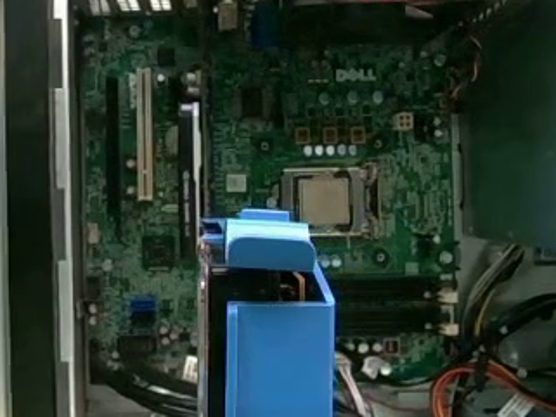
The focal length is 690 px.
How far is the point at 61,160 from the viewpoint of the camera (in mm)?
293

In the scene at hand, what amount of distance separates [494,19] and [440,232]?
139 millimetres

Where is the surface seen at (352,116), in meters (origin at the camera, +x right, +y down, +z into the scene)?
(0.048, -0.061, 0.458)

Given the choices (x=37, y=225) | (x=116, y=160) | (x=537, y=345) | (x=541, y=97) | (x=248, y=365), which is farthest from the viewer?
(x=537, y=345)

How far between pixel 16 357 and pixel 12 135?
0.313 ft

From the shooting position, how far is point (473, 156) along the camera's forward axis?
0.46m

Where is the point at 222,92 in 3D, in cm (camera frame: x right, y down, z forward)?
(-3.7, -7.7, 45.0)

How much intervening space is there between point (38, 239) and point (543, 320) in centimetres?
34.8

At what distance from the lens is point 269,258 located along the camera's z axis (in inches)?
5.02

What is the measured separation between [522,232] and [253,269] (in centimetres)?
29.3

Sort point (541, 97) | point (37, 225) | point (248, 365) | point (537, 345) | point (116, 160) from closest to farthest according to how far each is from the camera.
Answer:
point (248, 365) < point (37, 225) < point (541, 97) < point (116, 160) < point (537, 345)

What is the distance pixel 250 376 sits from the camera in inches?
4.88

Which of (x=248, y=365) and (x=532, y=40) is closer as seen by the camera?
(x=248, y=365)

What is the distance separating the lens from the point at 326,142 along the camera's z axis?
450 millimetres

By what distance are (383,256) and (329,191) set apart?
0.06m

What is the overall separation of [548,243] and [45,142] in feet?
0.82

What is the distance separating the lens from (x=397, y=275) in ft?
1.52

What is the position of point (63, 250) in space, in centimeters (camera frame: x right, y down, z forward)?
(-9.4, 1.8, 29.3)

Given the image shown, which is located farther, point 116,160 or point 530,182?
point 116,160

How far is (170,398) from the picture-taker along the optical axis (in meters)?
0.38

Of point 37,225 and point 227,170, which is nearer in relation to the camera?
point 37,225

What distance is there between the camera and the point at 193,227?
0.38m

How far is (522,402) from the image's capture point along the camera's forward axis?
431 mm
